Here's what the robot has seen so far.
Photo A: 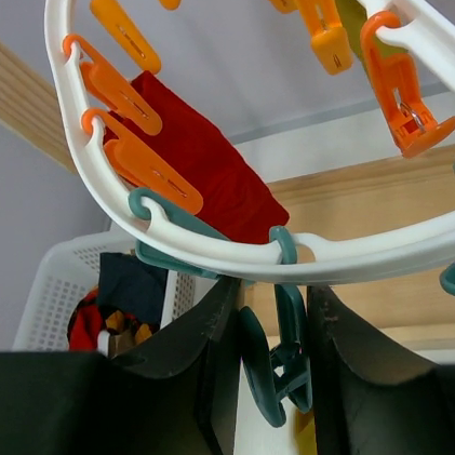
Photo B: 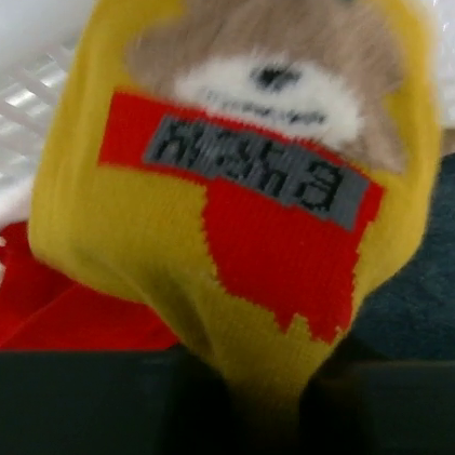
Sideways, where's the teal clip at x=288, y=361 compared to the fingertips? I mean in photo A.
Right 0.005 metres
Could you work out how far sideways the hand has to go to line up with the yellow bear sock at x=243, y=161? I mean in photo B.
Left 0.005 metres
